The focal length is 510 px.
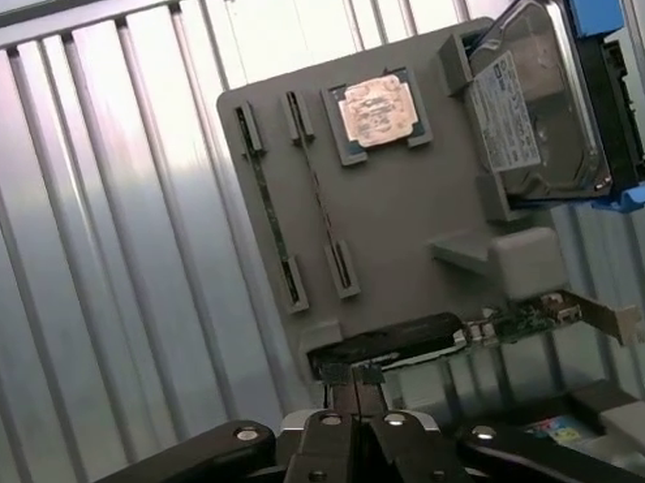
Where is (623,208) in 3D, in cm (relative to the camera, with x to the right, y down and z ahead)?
(13.0, -1.4, 21.9)

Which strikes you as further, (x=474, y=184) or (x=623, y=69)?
(x=474, y=184)

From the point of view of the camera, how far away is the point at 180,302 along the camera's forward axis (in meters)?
0.370

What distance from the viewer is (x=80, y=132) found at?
0.362 m

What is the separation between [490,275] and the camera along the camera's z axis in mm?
246

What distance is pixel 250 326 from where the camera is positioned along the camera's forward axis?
0.372 meters

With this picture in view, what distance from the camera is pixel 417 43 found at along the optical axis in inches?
14.00

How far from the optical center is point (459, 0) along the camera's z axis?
1.182 ft

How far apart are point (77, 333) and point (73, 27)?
0.218 meters

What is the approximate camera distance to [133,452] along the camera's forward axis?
1.235 ft

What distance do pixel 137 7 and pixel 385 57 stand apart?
0.588 ft

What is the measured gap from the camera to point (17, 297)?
0.369 meters

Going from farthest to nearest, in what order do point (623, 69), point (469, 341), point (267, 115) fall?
point (267, 115) → point (469, 341) → point (623, 69)

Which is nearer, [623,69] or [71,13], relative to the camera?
[623,69]

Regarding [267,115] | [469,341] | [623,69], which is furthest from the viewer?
[267,115]

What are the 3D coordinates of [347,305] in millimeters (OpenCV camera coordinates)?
(17, 45, 363)

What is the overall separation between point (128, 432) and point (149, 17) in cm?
29.9

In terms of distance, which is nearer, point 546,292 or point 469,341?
point 546,292

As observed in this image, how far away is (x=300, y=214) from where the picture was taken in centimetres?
36.0

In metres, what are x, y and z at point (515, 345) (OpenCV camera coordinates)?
(0.142, 0.076, 0.377)

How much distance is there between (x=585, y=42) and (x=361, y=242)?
0.627ft

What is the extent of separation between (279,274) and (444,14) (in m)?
0.218

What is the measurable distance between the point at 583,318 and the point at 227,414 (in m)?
0.247
